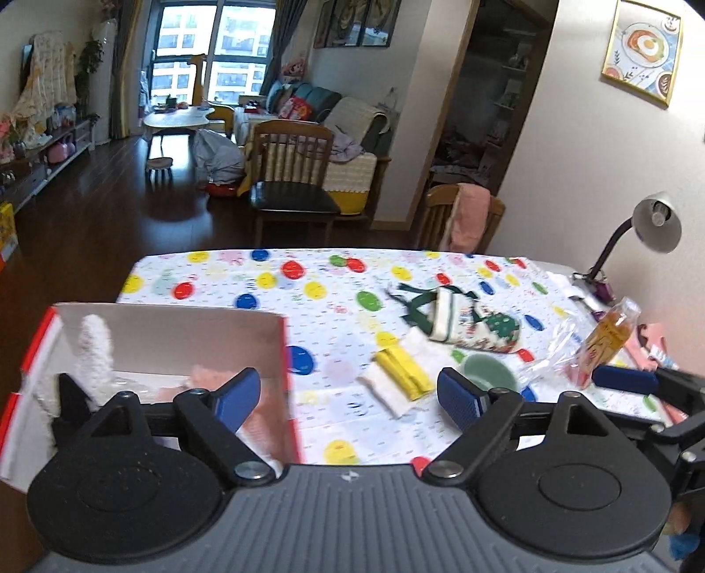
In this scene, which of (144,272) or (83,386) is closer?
(83,386)

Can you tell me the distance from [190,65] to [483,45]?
3744 millimetres

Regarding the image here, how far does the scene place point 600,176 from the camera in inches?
32.32

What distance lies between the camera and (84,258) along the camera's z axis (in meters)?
1.474

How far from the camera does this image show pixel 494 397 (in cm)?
9.8

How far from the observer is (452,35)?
1570mm

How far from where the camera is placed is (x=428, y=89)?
71.03 inches

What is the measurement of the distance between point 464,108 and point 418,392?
160.58 inches

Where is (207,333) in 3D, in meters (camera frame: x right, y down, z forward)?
(-0.150, 0.041, 0.325)

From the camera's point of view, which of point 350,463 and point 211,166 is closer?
point 350,463

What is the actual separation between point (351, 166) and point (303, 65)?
2.912 metres

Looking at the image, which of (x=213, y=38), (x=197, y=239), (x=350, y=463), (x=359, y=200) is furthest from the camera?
(x=213, y=38)

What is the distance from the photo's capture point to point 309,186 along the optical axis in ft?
5.598

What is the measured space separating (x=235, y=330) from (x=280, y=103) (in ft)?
12.559

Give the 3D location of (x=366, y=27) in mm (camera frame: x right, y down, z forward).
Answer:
(145, -2220, 2096)

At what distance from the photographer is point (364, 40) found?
2167mm

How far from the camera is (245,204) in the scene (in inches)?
91.01
